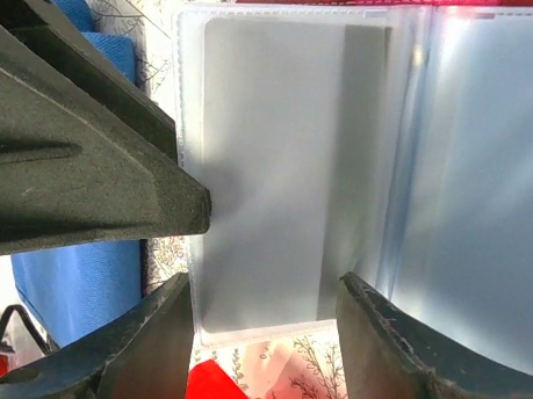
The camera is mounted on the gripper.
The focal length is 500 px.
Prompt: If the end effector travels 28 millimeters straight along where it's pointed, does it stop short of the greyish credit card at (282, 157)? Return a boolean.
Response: false

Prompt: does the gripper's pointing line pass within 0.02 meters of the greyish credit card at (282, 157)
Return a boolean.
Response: false

